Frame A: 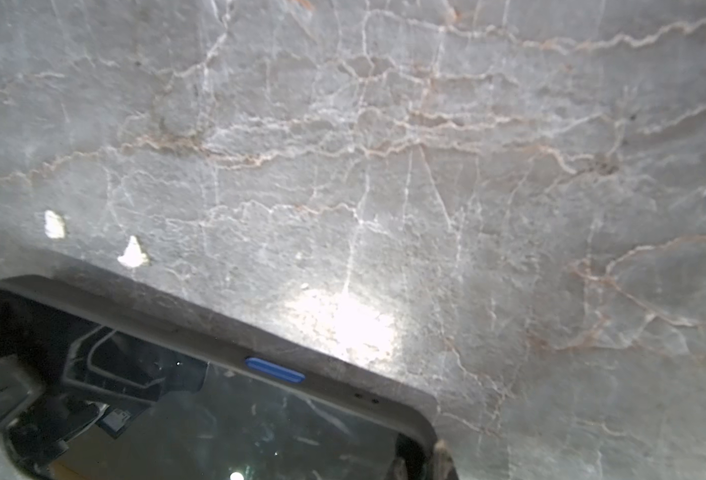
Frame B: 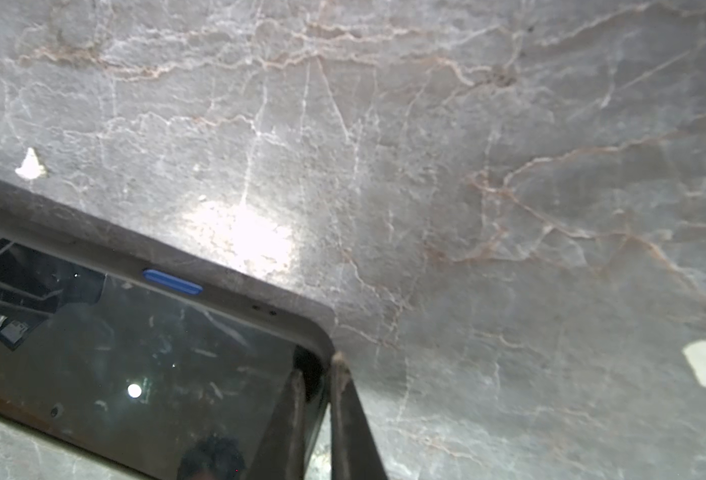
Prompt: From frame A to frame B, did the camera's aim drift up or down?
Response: Down.

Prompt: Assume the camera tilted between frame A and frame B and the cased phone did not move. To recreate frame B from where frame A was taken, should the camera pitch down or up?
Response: Down.

